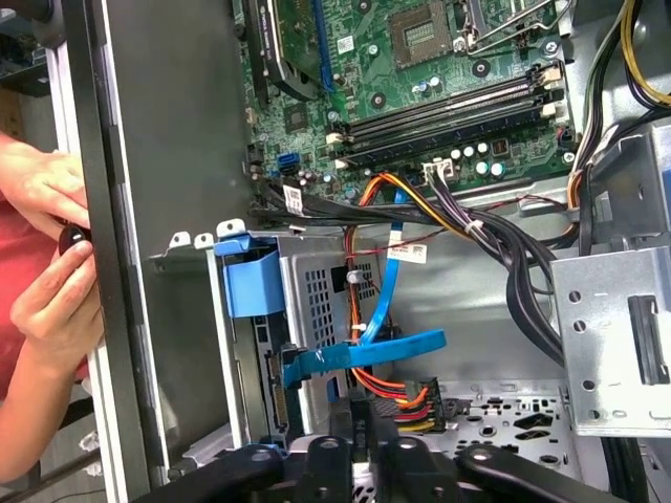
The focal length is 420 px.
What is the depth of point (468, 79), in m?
0.289
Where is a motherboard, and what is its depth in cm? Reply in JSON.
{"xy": [415, 89], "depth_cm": 30.4}
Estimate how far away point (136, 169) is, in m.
0.231
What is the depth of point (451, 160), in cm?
28.1
